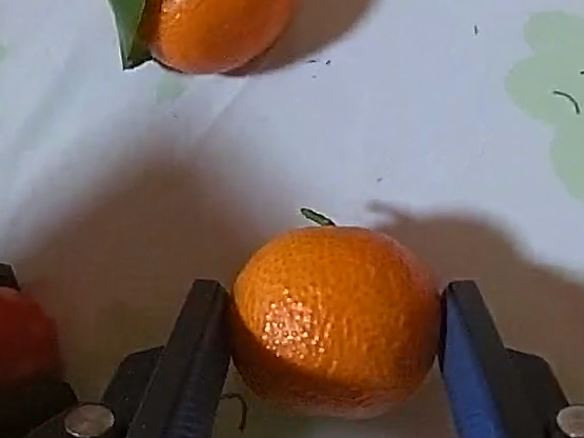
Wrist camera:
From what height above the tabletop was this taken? Roughly 14.0 cm.
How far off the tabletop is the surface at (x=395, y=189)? Roughly 0.0 cm.
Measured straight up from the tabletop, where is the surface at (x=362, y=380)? Roughly 3.1 cm.
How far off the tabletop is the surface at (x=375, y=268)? Roughly 3.3 cm.
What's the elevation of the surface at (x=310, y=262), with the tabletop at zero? Roughly 3.5 cm.
